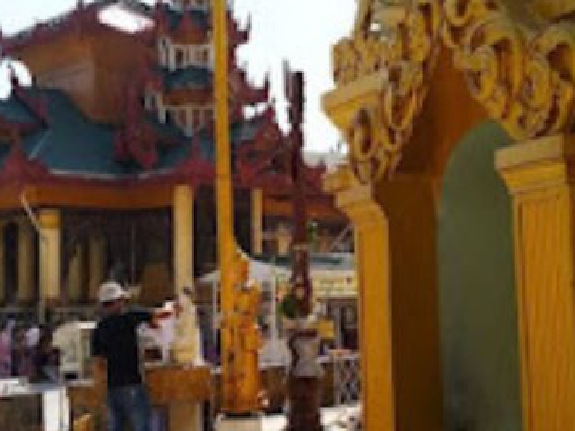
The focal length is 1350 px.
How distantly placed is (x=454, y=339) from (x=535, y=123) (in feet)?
5.35

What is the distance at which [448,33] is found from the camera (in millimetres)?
5017

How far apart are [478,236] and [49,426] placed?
13.7m

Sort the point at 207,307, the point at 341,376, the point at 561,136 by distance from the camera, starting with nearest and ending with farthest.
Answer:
1. the point at 561,136
2. the point at 341,376
3. the point at 207,307

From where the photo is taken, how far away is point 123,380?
10962mm

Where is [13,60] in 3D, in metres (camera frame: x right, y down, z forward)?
(-9.48, -5.37, 46.28)

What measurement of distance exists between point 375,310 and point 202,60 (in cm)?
3632

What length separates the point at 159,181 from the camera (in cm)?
3838

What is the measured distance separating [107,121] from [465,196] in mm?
37637

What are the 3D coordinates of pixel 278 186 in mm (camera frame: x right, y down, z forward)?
(-266, -861, 39917)

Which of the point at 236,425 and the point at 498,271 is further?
the point at 236,425

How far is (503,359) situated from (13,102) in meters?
38.0

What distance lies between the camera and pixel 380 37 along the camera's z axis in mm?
5945

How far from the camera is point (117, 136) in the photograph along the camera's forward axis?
4009 cm

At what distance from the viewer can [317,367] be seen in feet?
42.8

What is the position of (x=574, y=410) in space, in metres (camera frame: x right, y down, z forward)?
(0.91, 0.62, 4.34)

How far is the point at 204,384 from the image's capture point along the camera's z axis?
1230 centimetres

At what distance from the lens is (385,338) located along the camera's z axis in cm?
569

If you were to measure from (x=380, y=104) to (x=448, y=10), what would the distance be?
784mm

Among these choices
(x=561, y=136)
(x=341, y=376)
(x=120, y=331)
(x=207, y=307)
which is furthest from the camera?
(x=207, y=307)

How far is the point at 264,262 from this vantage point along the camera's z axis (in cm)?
3383

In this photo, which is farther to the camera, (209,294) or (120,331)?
(209,294)

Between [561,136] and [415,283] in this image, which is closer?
[561,136]
